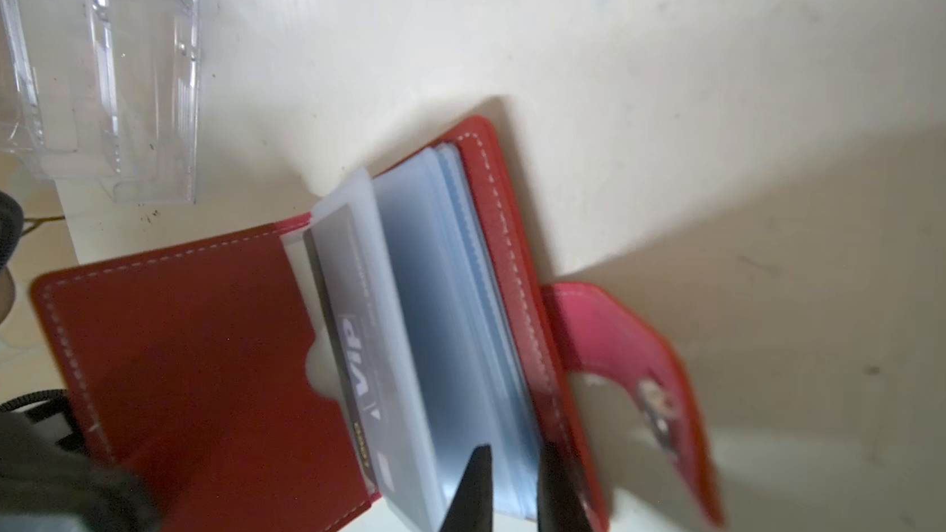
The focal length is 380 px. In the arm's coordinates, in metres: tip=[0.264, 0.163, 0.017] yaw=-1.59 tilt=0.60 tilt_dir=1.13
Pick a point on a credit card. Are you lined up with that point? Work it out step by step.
Credit card: at (352, 355)
Where the gripper would land, going straight down: (515, 465)
Error right in the picture ≈ -0.066 m
Error up in the picture ≈ 0.010 m
Picture right, in the arm's axes = (cos(yaw), sin(yaw)) = (cos(-1.59), sin(-1.59)) = (-0.019, -1.000)
Picture up, in the arm's axes = (-sin(yaw), cos(yaw)) = (1.000, -0.019)
Move = error right × picture right + error up × picture up = -0.066 × (-0.019, -1.000) + 0.010 × (1.000, -0.019) = (0.011, 0.066) m
Target = tip + move = (0.264, 0.163) + (0.011, 0.066) = (0.275, 0.229) m
Length of the move = √(0.011² + 0.066²) = 0.067 m
Lined up (within 0.02 m)? 0.067 ≥ 0.02, so no
